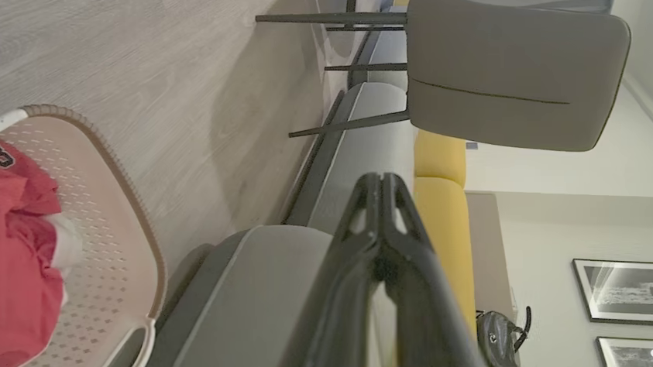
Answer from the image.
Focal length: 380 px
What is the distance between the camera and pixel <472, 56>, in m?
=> About 0.910 m
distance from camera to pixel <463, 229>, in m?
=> About 2.038 m
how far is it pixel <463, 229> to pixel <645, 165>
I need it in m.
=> About 1.884 m
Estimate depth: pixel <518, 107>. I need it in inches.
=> About 36.8 in
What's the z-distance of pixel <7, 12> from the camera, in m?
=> About 0.460 m
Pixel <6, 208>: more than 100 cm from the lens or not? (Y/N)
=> N
